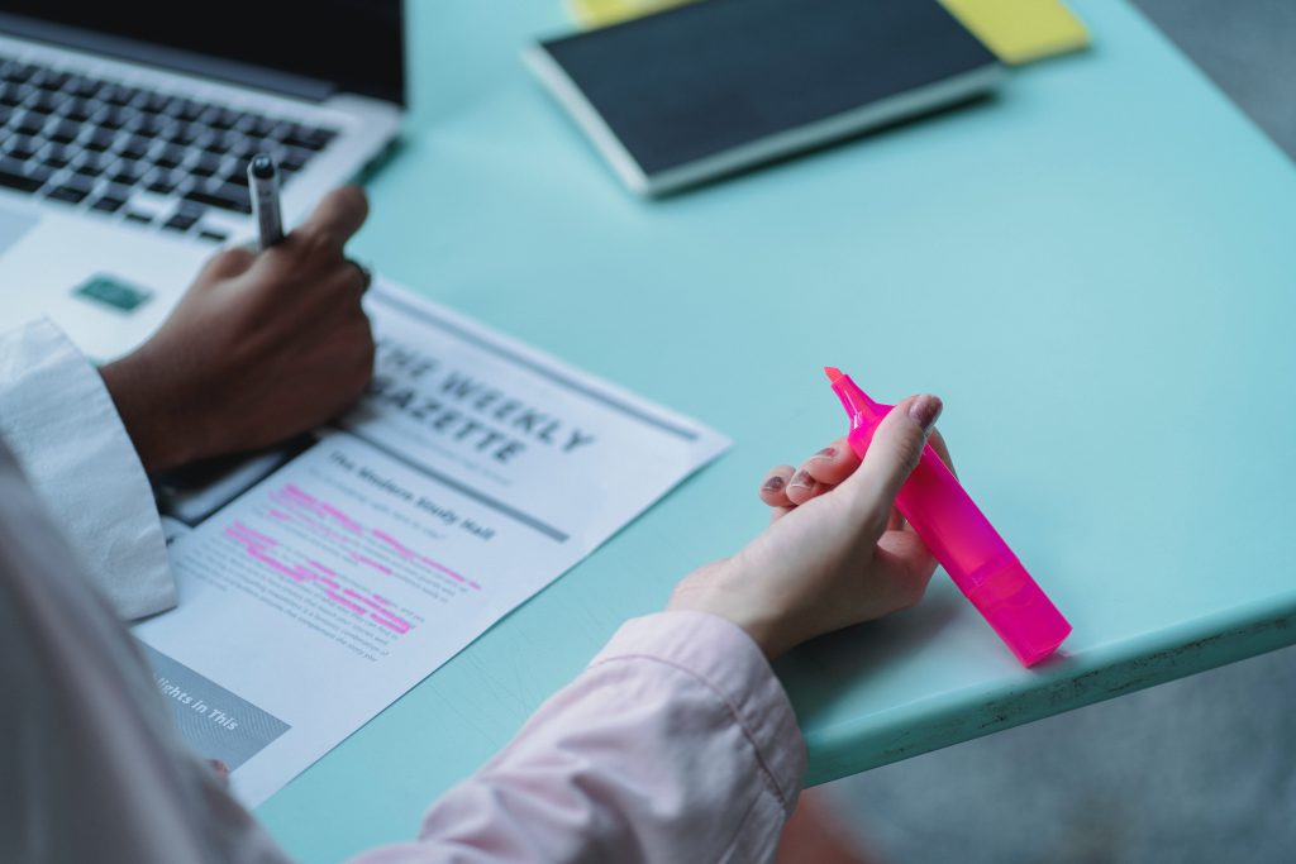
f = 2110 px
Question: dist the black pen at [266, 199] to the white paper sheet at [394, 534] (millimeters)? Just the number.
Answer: 148

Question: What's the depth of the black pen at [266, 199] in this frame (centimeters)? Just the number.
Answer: 84.3

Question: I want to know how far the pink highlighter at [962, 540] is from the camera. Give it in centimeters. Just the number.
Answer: 74.3

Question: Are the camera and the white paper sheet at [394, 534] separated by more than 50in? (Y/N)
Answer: N

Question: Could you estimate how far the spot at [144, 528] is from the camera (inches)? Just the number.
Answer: 31.2

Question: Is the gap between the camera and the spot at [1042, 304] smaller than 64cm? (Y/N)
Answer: N

